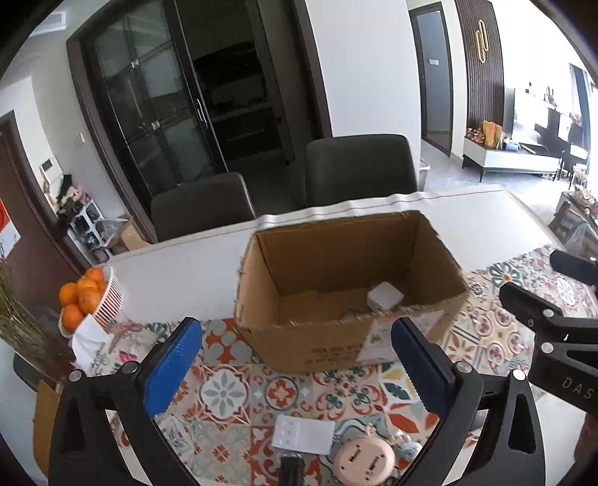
1. Looking at this photo, what's the depth of the spot at (209, 373)?
13 inches
2. Do you see a cardboard box anywhere?
Yes
3. Need to know if the spot at (163, 340) is further from the camera than the spot at (228, 137).
No
